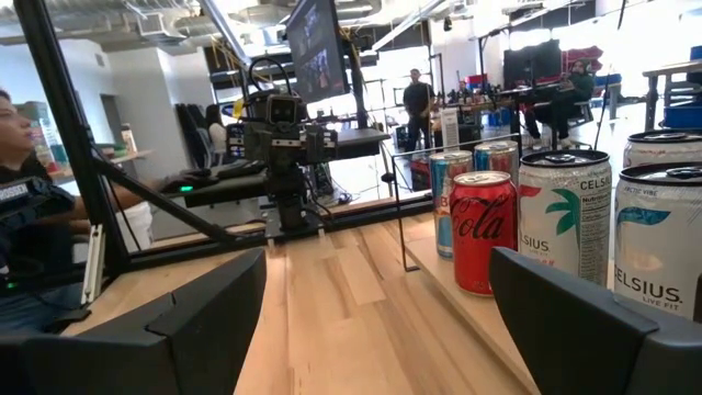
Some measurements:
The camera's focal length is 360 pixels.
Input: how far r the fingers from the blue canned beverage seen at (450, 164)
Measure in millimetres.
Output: Approx. 345 millimetres
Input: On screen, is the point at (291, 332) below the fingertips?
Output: Yes
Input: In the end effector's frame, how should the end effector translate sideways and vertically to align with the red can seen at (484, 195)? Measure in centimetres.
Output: Right: 11.9 centimetres, then down: 5.9 centimetres
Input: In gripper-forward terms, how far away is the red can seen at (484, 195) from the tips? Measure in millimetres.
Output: Approx. 220 millimetres
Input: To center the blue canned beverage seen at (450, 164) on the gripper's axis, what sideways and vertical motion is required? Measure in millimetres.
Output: Right: 113 millimetres, then down: 55 millimetres
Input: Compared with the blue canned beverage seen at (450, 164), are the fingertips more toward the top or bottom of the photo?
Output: Bottom
